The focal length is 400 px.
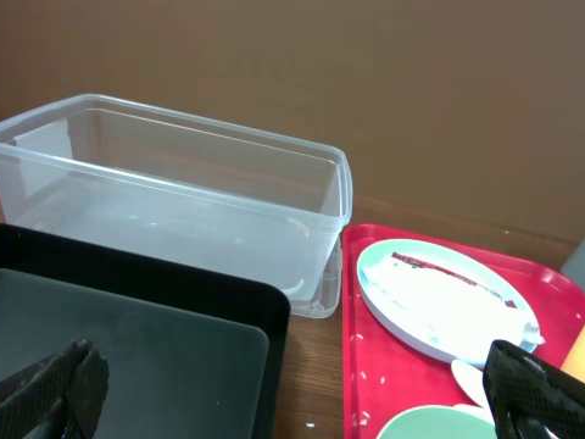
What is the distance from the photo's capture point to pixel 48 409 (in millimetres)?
75

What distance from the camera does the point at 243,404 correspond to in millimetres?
272

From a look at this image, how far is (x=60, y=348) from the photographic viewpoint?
28.2 centimetres

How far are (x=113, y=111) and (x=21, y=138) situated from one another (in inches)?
4.67

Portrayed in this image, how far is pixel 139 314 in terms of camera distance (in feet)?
1.058

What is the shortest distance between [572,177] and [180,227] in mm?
586

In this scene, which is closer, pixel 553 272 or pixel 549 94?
pixel 553 272

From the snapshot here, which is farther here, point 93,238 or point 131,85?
point 131,85

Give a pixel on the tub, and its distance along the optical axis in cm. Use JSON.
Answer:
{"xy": [162, 196], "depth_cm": 31.5}

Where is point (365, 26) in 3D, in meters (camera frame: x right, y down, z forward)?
(0.096, -0.254, 0.519)

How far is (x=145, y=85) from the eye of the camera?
0.579 metres

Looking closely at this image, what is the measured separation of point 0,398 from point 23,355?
0.836ft

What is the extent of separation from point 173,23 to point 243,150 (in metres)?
0.220

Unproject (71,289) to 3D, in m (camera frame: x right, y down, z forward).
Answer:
(-0.186, 0.059, 0.332)

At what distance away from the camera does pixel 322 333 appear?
0.350m

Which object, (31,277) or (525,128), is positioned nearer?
(31,277)

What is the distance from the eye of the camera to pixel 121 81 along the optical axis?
578 mm

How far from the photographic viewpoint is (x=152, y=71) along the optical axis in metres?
0.568
